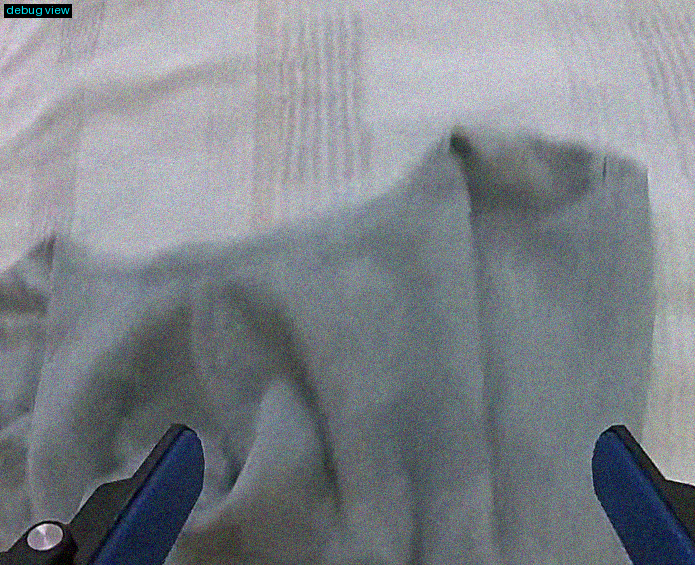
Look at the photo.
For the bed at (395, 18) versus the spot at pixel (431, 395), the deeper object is the bed at (395, 18).
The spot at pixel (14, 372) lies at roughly 37.4 centimetres from the camera.
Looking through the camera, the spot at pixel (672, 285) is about 25.1 centimetres away.
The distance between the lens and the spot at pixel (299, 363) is 30.3 centimetres.
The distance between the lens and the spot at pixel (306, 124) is 33.5 centimetres.
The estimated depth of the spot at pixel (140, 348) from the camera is 33.4 centimetres.
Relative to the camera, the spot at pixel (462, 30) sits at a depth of 31.6 centimetres.
